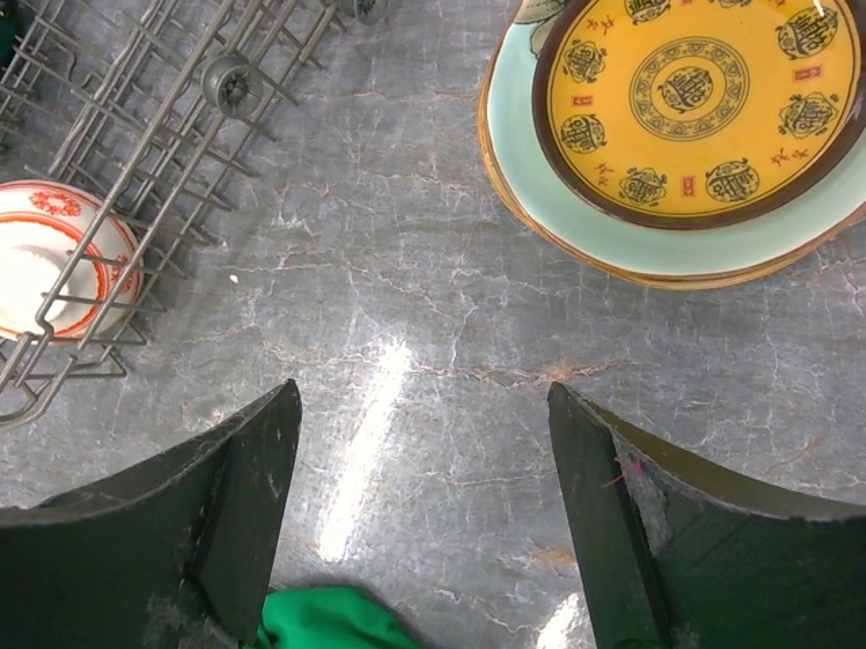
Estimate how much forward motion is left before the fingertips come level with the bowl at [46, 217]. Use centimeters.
About 18.3 centimeters.
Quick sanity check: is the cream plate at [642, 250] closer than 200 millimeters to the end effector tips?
Yes.
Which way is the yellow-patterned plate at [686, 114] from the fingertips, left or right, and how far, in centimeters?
13.2 centimeters to the right.
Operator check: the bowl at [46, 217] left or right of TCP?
Left.
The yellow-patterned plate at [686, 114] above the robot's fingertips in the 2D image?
Yes.
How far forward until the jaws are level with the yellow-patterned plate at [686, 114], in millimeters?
About 170 millimeters.
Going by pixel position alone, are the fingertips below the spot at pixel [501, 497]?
No.
